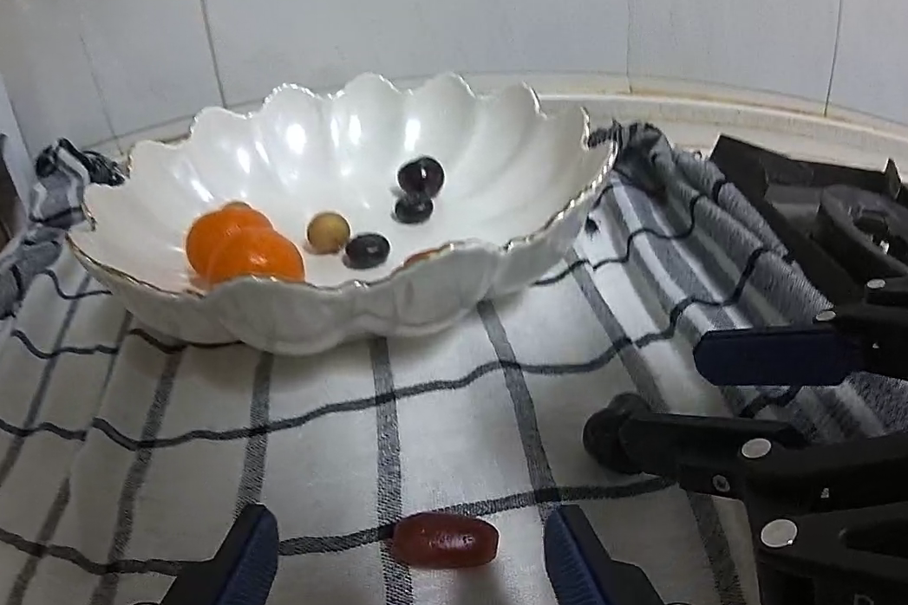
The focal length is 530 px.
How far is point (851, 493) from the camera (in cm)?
7.3
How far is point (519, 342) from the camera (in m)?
0.227
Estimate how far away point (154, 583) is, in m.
0.157
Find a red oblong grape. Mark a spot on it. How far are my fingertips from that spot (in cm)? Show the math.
Where the fingertips would meet: pixel (408, 515), depth ≈ 13.1 cm
Red oblong grape: pixel (442, 540), depth ≈ 15.3 cm
Forward = object depth − fingertip depth = 15.3 − 13.1 = 2.2 cm
Right of the fingertips ≈ 1.0 cm
Down from the fingertips ≈ 1.4 cm
Distance = √(forward² + right² + down²) = √(2.2² + 1.0² + 1.4²) = 2.8 cm
